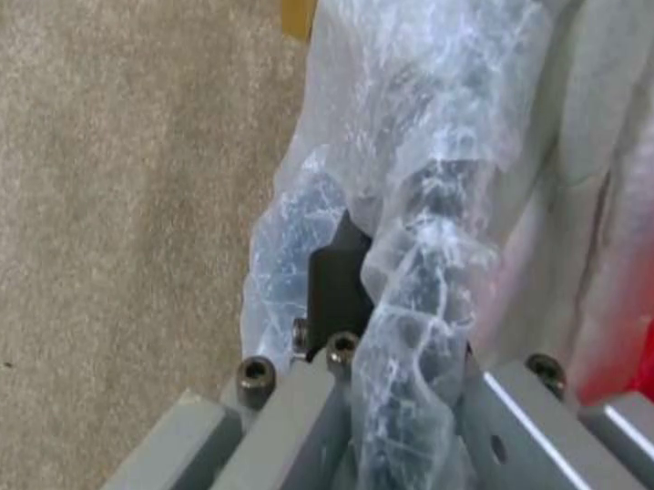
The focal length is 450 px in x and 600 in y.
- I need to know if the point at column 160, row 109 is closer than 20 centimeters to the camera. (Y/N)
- N
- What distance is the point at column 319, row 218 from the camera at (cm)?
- 15.7 centimeters or so.
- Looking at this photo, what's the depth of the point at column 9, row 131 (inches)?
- Its depth is about 14.2 inches.
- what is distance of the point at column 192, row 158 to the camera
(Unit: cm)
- I'd say 36.2 centimeters.
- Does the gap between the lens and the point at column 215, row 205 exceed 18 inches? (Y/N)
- N
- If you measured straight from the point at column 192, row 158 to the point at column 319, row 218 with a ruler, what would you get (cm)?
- I'd say 23.6 centimeters.
